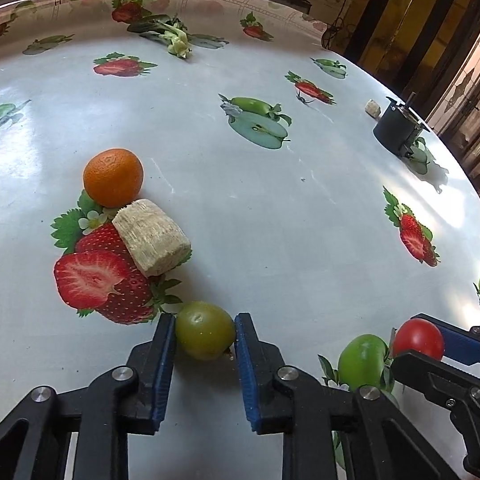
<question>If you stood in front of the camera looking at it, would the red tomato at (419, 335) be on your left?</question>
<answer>yes</answer>
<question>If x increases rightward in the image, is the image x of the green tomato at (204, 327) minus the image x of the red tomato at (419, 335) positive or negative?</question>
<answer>negative</answer>
